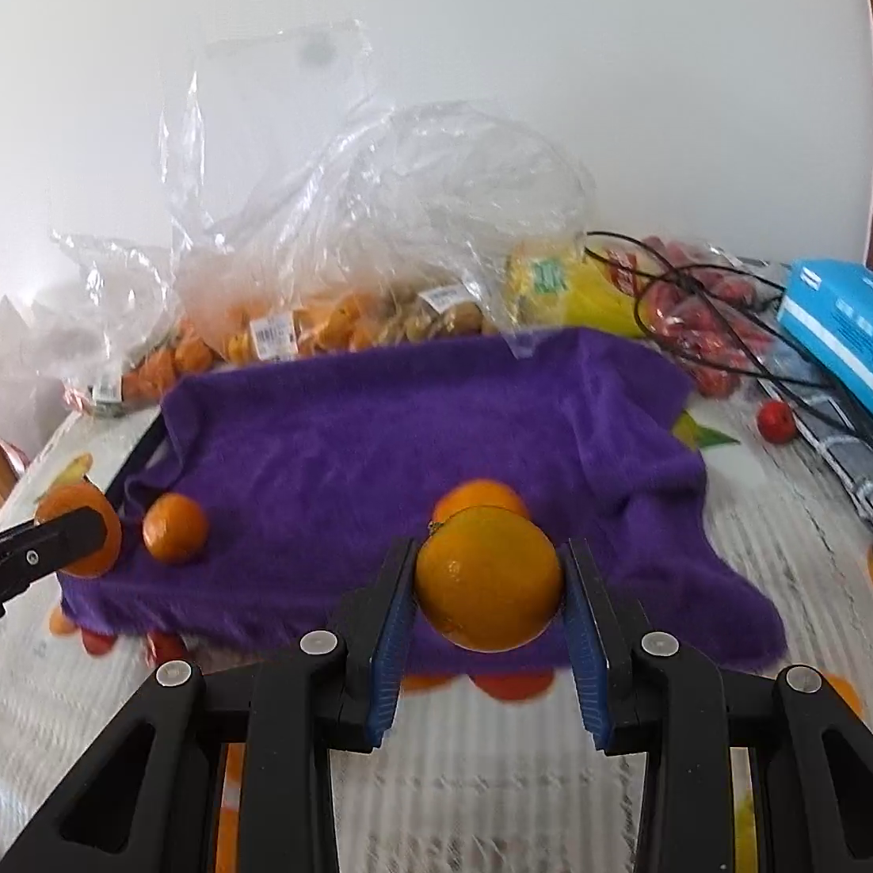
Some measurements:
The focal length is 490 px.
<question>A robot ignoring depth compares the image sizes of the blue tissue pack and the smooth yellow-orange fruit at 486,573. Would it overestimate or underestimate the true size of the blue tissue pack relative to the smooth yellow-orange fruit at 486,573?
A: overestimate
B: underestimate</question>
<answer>B</answer>
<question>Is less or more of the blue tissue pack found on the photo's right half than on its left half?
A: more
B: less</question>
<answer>A</answer>
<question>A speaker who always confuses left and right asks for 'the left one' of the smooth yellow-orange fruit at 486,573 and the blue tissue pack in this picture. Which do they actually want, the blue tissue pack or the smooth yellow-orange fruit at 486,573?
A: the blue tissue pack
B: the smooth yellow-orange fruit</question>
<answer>A</answer>
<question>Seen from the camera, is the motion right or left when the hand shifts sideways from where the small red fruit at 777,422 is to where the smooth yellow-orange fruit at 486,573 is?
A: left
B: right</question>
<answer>A</answer>
